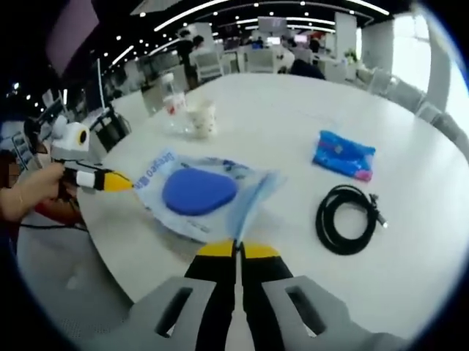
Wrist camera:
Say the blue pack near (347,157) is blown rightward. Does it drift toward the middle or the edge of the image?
The edge
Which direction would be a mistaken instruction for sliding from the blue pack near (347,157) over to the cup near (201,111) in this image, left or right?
Right
